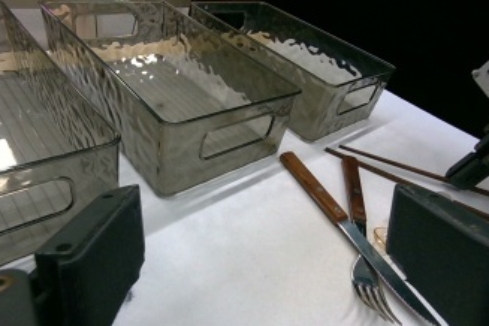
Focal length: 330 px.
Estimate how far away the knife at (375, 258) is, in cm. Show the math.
Real span ≈ 19.5 cm
Endpoints: (283, 153), (431, 323)
Span in the image = sqrt((431 - 283)^2 + (323 - 153)^2) = 225 px
Depth = focal length * real span / span in the image = 330 * 19.5 / 225 = 28.6 cm
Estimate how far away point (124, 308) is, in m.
0.20
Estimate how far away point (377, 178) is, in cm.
36.5
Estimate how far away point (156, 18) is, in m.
0.44
